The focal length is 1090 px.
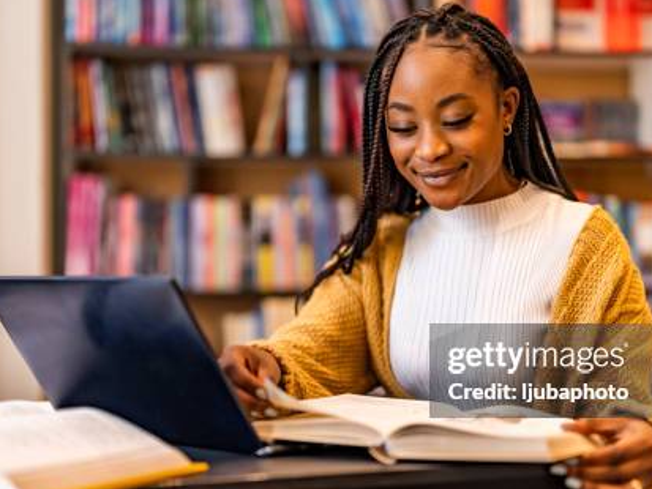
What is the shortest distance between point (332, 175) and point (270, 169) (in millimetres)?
189

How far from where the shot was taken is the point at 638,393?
112 centimetres

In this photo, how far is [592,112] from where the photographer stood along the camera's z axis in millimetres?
3372

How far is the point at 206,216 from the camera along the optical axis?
308 cm

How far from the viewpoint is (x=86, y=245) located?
3017 mm

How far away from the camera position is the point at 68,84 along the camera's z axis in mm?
3021

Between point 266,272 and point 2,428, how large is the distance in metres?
2.20

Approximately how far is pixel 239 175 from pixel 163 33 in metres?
0.50

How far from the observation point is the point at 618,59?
3.31m

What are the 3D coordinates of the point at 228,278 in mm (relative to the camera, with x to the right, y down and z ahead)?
(-276, 96, 3080)

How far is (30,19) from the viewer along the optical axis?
2937mm

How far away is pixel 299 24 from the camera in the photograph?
310cm

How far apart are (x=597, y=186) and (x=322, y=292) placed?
2.22 metres

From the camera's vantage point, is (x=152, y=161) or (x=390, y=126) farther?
(x=152, y=161)

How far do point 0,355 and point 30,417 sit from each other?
2022 mm

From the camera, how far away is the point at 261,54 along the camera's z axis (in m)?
3.10

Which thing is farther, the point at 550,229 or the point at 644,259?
the point at 644,259

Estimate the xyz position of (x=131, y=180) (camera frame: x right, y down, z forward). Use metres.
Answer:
(-0.58, -0.19, 3.28)

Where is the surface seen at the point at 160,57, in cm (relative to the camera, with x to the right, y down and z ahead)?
(-48, -54, 319)

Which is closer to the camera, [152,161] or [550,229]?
[550,229]

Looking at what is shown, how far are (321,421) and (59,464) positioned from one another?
244 millimetres

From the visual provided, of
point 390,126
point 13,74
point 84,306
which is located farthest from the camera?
point 13,74

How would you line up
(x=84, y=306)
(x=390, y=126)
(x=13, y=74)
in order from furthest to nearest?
(x=13, y=74), (x=390, y=126), (x=84, y=306)
